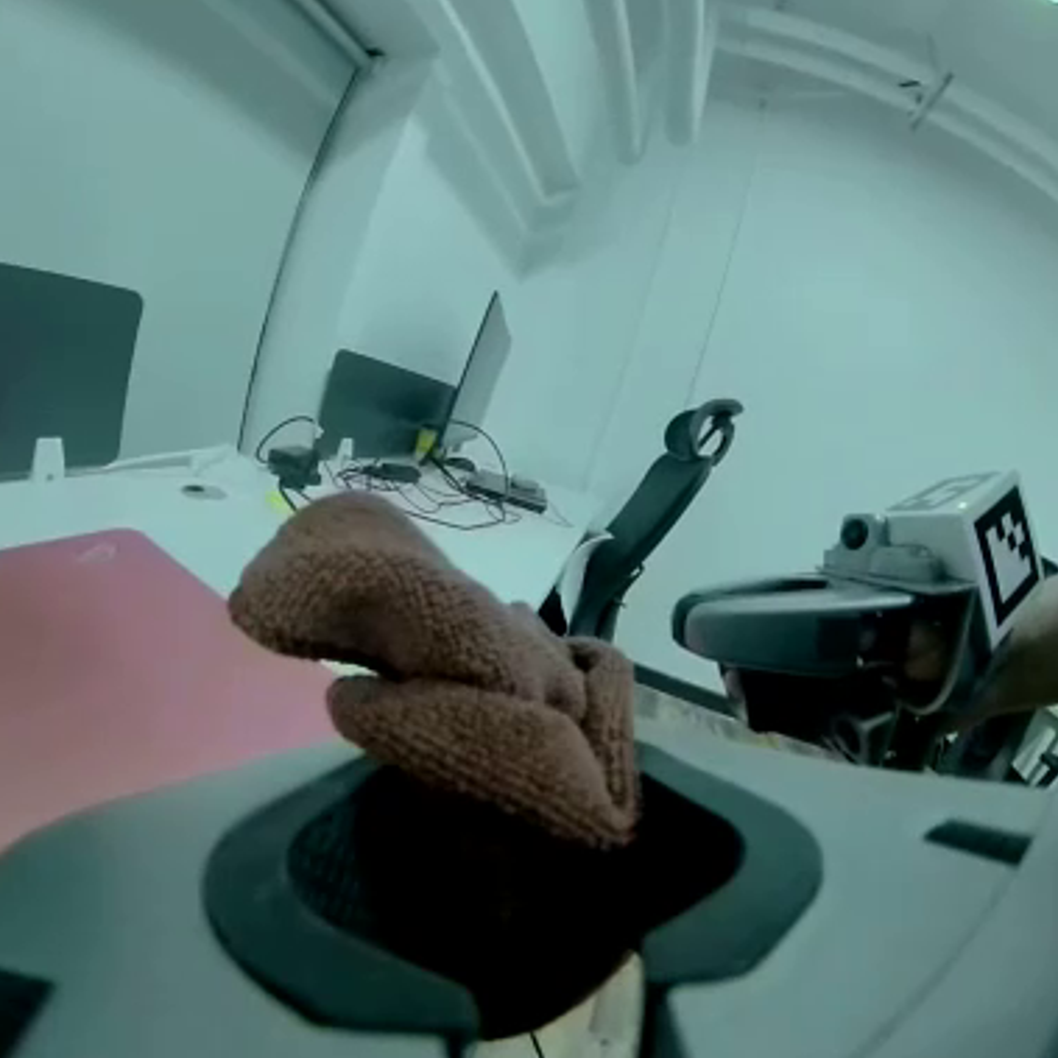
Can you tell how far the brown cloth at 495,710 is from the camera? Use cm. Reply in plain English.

The depth of the brown cloth at 495,710 is 6.4 cm.

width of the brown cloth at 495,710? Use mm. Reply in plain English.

The span of the brown cloth at 495,710 from edge to edge is 32 mm.

